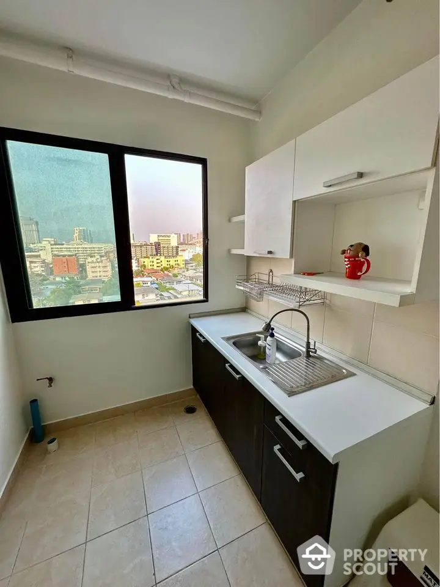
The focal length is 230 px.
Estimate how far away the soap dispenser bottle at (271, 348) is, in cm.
161.0
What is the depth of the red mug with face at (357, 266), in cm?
117.4
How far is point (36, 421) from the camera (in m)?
1.82
